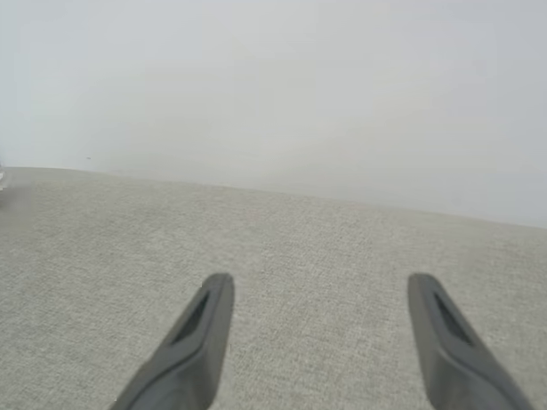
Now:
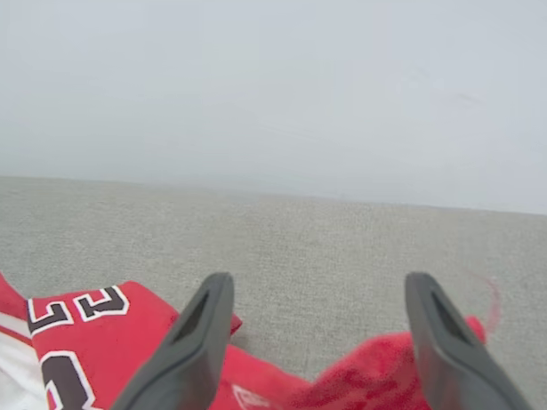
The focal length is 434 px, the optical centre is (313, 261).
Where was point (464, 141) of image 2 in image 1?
out of view
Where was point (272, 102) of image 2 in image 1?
[497, 115]
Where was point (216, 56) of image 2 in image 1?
[437, 61]
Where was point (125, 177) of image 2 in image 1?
[305, 194]
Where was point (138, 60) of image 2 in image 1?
[345, 66]
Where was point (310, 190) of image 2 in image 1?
[524, 222]
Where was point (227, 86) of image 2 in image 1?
[444, 96]
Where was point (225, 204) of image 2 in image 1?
[470, 231]
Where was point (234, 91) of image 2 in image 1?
[451, 101]
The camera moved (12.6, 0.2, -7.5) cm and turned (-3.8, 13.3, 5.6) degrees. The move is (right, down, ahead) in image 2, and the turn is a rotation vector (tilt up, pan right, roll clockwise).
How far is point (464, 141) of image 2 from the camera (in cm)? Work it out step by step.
Match in image 1: out of view, so can't triangulate
Depth by eye ~ 56.9 cm
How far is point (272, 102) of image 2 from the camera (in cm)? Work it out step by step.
Match in image 1: (497, 115)
Lens distortion: small
With the camera's turn undone = (497, 115) rotated by (3.8, -13.3, -5.6) degrees = (375, 81)
Disparity in x = 375 - 272 = 103 px
Pixels from centre = 375 - 313 = 62 px
Depth = (focal length * move right - pixels from centre * move ahead) / disparity = (434 * 12.6 - 62 * (-7.5)) / 103 = (5468.4 - (-465)) / 103 = 5933.4 / 103 = 57.6 cm
